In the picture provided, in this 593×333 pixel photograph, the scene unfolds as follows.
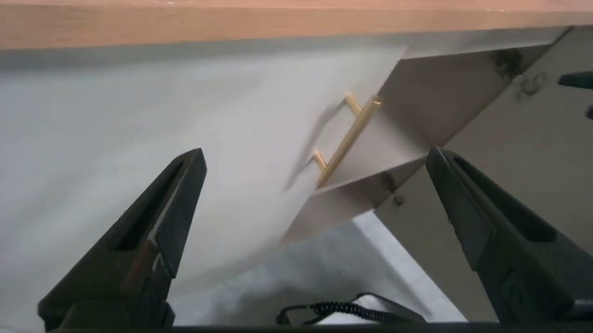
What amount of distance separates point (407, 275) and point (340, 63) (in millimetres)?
923

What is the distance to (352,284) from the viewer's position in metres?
0.900

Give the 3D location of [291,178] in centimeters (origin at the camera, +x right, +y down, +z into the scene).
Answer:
(-0.5, 1.2, 40.1)

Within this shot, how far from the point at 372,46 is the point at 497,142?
0.473 metres

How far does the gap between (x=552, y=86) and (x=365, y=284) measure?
2.231 feet

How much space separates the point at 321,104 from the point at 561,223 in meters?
0.553

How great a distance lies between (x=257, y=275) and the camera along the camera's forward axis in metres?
0.815

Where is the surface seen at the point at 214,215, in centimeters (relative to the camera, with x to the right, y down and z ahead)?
(-10.0, 5.6, 37.4)

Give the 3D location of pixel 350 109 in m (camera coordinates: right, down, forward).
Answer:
(0.058, -0.063, 0.316)

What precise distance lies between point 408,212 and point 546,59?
0.458 metres

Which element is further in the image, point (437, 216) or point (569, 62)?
point (437, 216)

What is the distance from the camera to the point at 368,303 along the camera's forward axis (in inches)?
24.71

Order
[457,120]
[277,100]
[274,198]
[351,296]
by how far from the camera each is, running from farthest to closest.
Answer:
1. [351,296]
2. [457,120]
3. [274,198]
4. [277,100]

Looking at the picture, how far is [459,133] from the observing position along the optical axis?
64.0cm

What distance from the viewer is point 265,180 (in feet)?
1.196

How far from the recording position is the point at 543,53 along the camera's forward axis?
0.487 m

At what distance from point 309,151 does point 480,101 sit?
0.434 metres

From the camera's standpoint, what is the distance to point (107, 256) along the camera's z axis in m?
0.078

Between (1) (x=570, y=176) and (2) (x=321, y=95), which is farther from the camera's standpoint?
(1) (x=570, y=176)

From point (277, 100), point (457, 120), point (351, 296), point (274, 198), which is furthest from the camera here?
point (351, 296)

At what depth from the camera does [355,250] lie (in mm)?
962

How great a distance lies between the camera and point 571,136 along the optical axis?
489mm

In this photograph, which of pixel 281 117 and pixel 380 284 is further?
pixel 380 284
